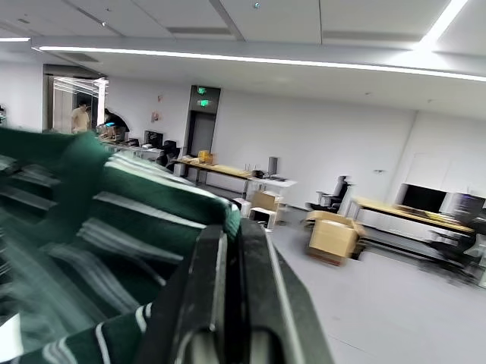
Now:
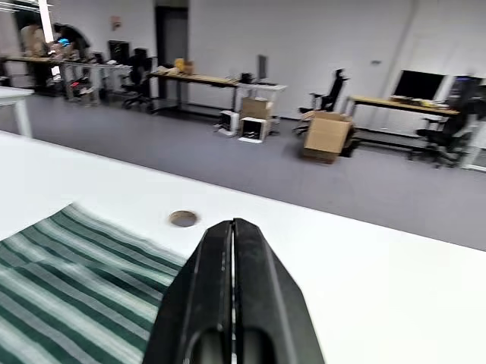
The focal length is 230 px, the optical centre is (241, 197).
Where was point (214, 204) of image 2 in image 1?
out of view
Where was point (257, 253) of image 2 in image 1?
on the gripper
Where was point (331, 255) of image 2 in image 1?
out of view
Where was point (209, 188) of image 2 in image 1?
out of view
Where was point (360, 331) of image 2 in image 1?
out of view
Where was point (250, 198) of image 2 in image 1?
out of view
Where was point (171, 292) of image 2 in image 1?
on the gripper
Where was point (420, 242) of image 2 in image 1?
out of view
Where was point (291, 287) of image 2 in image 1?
on the gripper
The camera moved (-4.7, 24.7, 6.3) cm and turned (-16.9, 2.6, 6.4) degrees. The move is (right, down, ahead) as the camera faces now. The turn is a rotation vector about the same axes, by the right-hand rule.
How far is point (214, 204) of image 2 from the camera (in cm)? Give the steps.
Match in image 1: out of view, so can't triangulate
Estimated depth ≈ 40.3 cm
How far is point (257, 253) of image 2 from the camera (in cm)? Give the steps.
Match in image 1: it moves with the camera, so can't triangulate
Estimated depth ≈ 7.0 cm
